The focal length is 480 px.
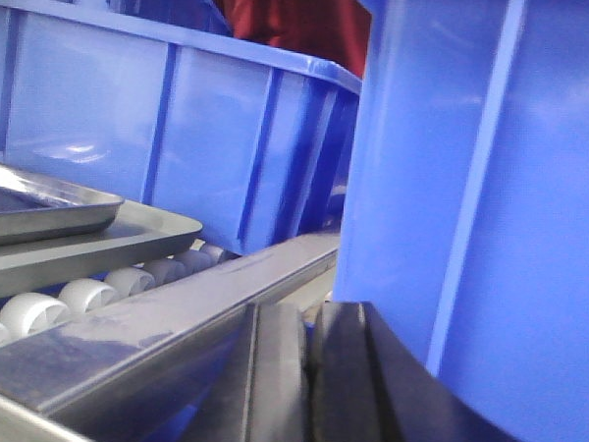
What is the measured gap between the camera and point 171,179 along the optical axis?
0.496 metres

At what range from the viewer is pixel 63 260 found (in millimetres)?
337

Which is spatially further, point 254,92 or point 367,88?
point 254,92

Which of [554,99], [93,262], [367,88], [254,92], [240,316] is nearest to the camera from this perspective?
[554,99]

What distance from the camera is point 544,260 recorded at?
16.4 centimetres

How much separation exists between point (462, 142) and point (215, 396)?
127 mm

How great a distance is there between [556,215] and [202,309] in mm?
186

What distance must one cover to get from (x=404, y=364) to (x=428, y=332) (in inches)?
4.19

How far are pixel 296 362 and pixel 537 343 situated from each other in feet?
0.375

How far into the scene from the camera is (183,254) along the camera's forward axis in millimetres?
446

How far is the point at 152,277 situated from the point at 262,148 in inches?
6.00

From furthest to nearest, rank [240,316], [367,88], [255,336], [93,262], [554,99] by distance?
[93,262] → [240,316] → [367,88] → [554,99] → [255,336]

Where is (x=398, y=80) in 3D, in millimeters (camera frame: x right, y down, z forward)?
(38, -52, 179)

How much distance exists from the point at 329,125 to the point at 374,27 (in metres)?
0.307

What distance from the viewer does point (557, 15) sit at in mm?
144

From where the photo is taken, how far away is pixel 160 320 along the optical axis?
25.3 centimetres

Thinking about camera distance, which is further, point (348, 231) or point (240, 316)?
point (240, 316)

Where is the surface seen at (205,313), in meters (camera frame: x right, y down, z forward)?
(-0.048, 0.051, 0.272)

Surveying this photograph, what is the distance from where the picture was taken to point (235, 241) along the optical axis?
0.478m

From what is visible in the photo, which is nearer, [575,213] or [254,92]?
[575,213]

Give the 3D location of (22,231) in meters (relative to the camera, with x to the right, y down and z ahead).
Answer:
(-0.201, 0.007, 0.371)

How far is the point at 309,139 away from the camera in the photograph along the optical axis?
47.3 cm

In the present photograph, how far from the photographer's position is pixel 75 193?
19.01 inches
